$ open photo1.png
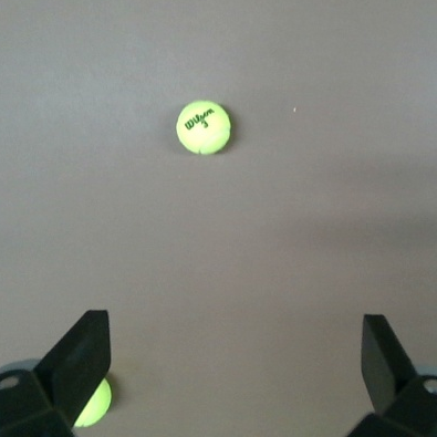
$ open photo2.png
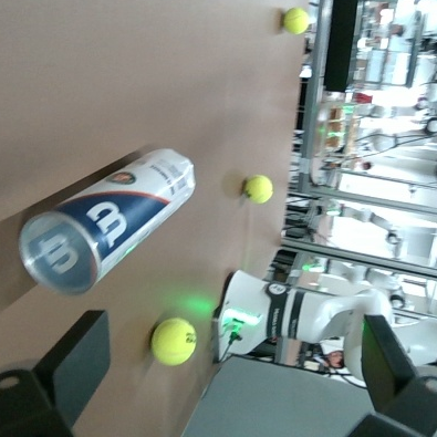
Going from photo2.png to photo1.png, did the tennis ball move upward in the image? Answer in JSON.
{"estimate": "yes"}
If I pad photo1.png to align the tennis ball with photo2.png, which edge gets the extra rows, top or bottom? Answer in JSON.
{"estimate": "top"}
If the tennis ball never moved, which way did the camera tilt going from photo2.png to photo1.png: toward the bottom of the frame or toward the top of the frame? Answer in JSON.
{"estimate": "toward the bottom of the frame"}
